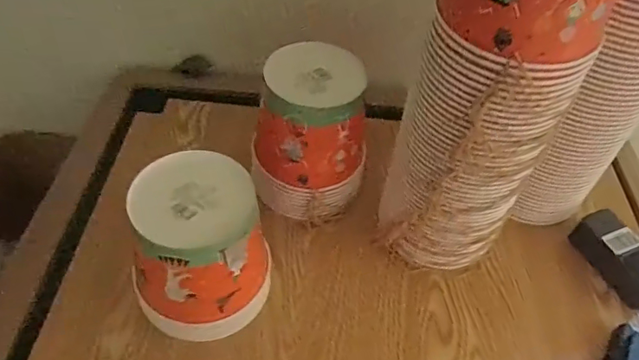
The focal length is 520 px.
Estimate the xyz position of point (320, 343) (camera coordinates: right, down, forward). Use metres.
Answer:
(0.002, 0.195, 0.613)

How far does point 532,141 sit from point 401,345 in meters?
0.285

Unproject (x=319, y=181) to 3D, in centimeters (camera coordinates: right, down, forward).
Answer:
(0.1, 0.2, 67.9)

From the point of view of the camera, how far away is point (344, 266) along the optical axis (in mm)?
694

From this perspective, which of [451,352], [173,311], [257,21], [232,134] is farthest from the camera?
[257,21]

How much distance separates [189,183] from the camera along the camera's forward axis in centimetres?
54.2

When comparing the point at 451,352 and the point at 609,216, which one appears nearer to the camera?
the point at 451,352

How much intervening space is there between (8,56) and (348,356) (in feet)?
3.469

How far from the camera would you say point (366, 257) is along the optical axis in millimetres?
707

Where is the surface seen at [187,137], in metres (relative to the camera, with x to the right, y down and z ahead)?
(-0.209, -0.068, 0.814)

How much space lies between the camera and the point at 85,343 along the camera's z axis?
0.587m

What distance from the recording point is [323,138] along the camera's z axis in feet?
2.089

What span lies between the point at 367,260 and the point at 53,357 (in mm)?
394

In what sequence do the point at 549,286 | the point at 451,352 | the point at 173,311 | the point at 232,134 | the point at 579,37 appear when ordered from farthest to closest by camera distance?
the point at 232,134 → the point at 549,286 → the point at 451,352 → the point at 173,311 → the point at 579,37

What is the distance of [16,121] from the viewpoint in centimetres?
121.7

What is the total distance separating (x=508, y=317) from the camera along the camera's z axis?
2.169 ft

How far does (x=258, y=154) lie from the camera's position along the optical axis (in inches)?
28.11

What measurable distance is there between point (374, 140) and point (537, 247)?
1.037 feet

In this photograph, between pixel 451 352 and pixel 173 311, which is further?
pixel 451 352

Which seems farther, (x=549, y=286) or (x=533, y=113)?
(x=549, y=286)

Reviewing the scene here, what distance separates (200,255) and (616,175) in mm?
678

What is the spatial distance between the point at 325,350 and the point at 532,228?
14.23 inches

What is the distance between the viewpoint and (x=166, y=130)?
81.9 cm
